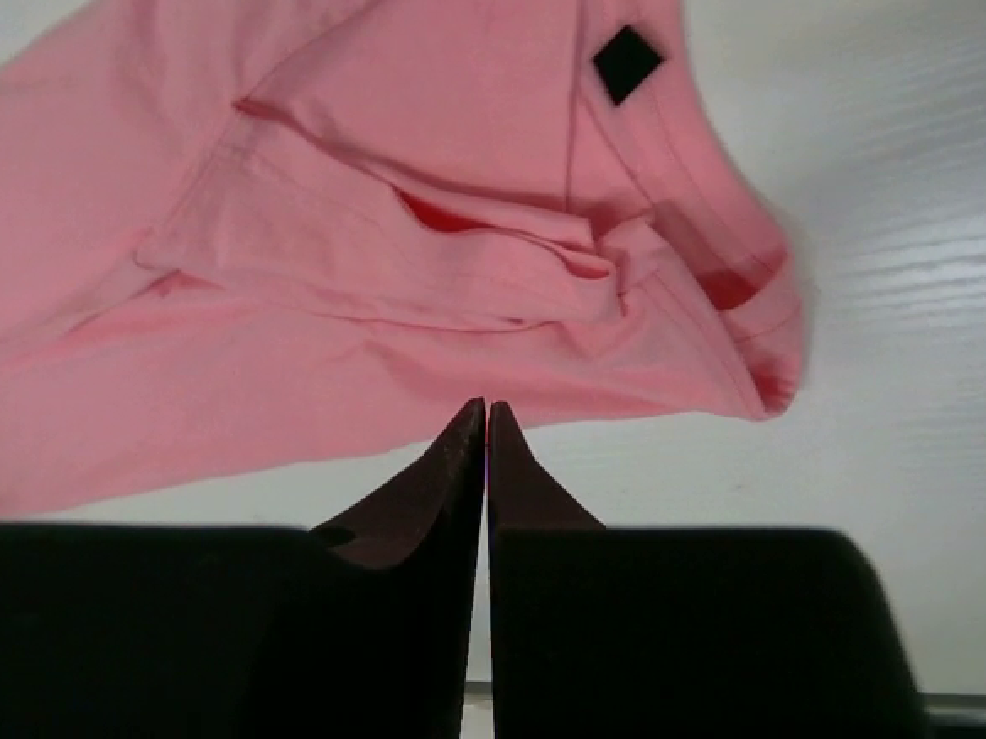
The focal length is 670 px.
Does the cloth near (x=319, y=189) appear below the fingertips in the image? No.
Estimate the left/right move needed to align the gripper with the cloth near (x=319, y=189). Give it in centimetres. That's 7 cm to the left.
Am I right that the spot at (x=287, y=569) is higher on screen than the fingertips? No.
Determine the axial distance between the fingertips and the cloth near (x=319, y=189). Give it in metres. The cloth near (x=319, y=189) is 0.12 m ahead.
